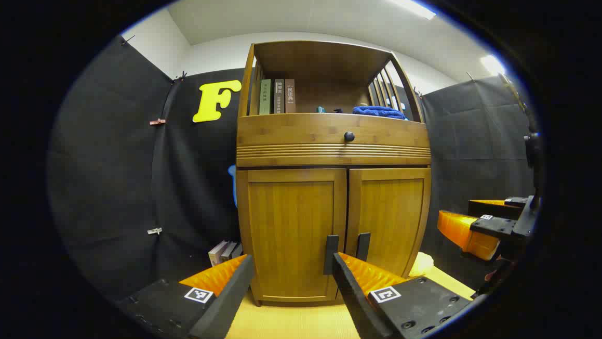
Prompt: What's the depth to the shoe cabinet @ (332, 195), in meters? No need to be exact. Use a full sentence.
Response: From where the picture was taken, the shoe cabinet @ (332, 195) is about 0.41 meters away.

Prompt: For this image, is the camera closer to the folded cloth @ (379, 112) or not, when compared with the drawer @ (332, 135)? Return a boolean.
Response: false

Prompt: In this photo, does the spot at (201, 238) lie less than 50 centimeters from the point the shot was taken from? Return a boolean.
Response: false

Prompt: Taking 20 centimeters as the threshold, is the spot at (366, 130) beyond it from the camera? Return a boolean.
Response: true

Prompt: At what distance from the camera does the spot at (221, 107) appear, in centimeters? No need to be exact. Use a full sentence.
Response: From the viewpoint of this photo, the spot at (221, 107) is 83 centimeters away.

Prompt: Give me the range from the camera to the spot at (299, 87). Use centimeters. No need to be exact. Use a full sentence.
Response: From the viewpoint of this photo, the spot at (299, 87) is 80 centimeters away.

